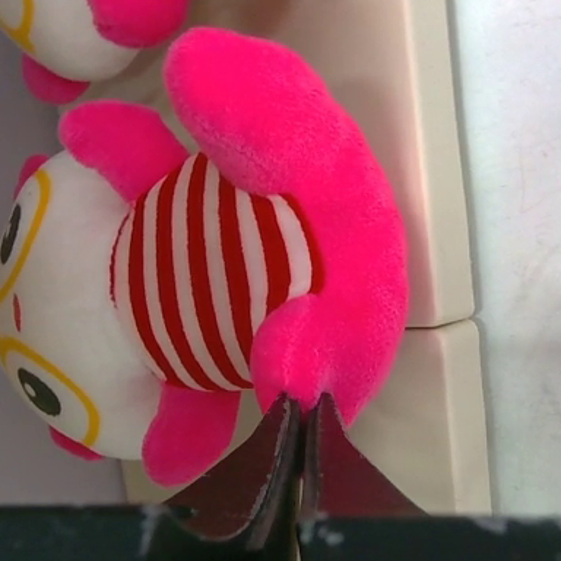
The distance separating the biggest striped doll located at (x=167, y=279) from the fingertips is 61 mm.
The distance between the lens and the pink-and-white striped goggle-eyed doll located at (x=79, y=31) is 203 mm.
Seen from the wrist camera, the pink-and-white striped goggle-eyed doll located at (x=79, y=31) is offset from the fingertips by 87 mm left.
